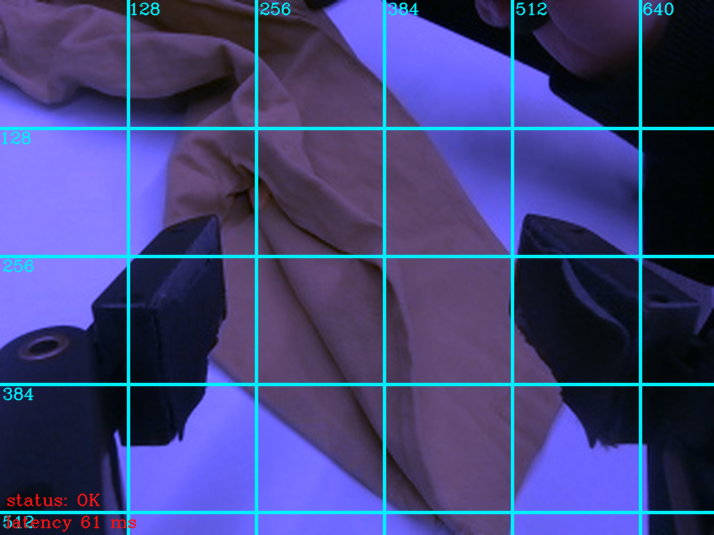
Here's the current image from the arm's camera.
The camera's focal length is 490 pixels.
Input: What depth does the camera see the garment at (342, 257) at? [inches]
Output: 9.3 inches, roughly.
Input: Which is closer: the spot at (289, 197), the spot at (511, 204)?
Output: Pretty sure it's the spot at (289, 197).
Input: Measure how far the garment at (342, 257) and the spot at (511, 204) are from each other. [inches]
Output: Looks like 5.8 inches.
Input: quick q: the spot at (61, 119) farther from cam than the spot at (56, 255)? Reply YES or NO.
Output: YES
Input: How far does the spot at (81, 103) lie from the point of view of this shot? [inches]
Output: Estimated at 10.6 inches.
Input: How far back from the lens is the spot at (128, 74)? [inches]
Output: Roughly 9.9 inches.
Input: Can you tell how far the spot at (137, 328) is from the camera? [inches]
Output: The camera is 2.8 inches from the spot at (137, 328).
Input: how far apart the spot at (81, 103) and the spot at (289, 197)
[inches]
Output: 5.6 inches
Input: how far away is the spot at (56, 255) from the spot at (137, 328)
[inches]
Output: That's roughly 6.6 inches.
